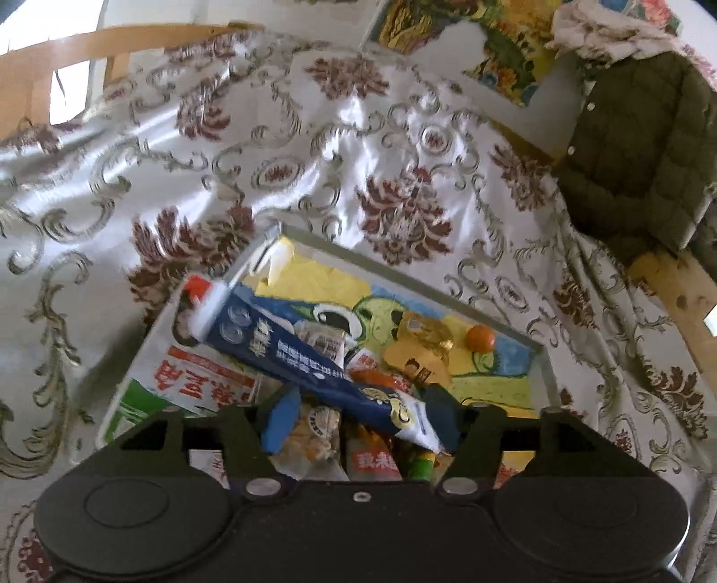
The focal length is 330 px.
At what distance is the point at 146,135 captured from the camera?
27.0 centimetres

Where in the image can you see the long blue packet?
[309, 359]

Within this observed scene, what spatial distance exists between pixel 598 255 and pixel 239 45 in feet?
2.966

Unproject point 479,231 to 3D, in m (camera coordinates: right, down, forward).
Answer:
(0.193, -0.128, 0.518)

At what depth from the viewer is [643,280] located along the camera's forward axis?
0.525 meters

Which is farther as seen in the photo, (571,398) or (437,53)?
(437,53)

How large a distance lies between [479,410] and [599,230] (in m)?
0.763

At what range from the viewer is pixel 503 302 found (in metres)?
0.447

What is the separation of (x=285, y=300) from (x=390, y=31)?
897 millimetres

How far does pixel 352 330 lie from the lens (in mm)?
315

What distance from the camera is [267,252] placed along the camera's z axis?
317 millimetres

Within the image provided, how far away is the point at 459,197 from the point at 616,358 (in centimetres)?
38.6

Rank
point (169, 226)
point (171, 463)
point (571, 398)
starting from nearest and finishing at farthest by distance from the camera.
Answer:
point (171, 463) < point (169, 226) < point (571, 398)

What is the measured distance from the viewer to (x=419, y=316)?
0.353m

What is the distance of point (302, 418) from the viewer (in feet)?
0.568

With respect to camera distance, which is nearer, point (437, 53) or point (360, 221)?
point (360, 221)

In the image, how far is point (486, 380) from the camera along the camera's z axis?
0.340 meters

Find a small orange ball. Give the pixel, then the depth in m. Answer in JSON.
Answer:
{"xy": [480, 337], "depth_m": 0.355}

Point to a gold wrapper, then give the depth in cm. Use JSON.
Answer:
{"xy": [421, 341], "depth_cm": 32.6}

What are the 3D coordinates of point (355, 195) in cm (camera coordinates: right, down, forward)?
(-0.9, -15.4, 43.6)
